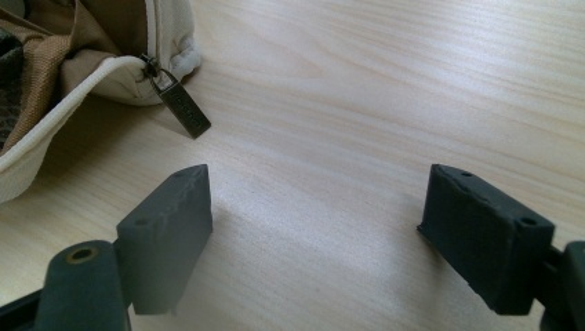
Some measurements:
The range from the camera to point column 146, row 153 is 0.125 metres.
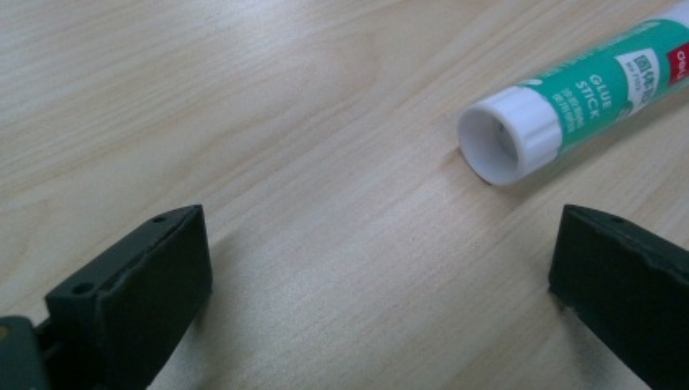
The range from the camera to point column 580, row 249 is 0.074 metres.
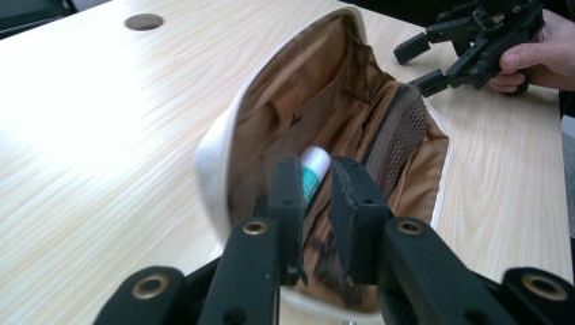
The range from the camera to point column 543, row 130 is 0.322 metres.
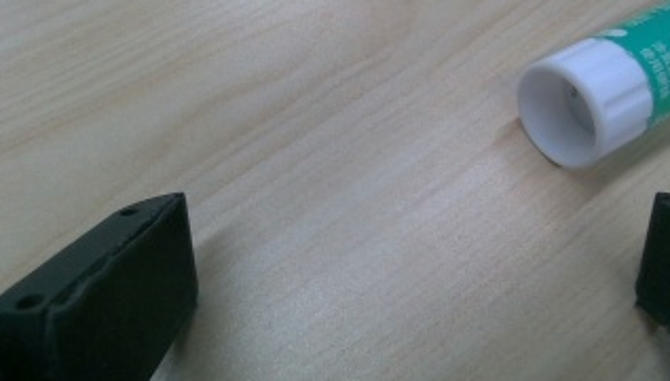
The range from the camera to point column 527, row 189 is 0.108 metres.
